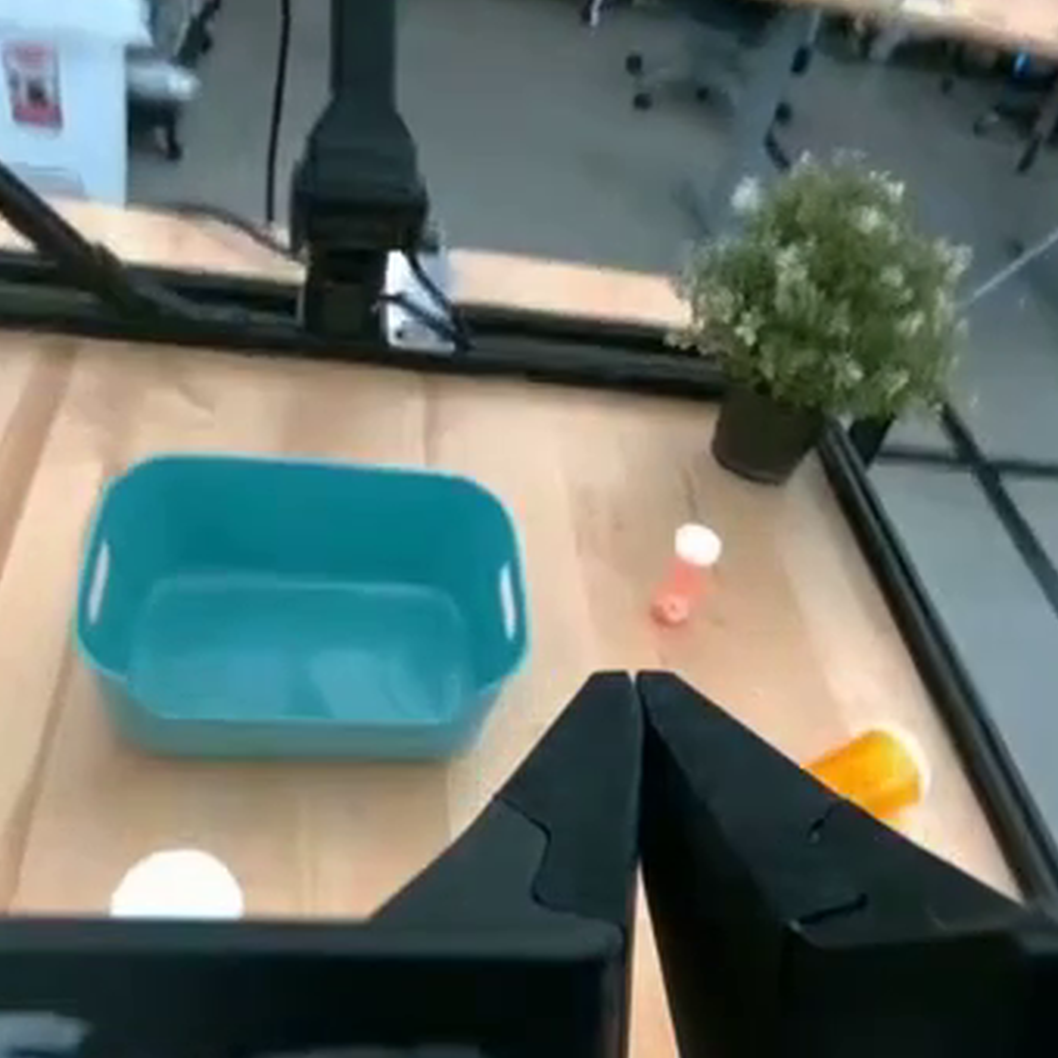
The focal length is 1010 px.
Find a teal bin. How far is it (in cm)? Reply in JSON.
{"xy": [300, 595], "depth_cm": 56.3}
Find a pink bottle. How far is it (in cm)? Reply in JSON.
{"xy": [695, 546], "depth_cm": 57.4}
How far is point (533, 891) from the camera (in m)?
0.06
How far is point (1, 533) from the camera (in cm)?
55.3
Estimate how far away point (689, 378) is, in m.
0.78
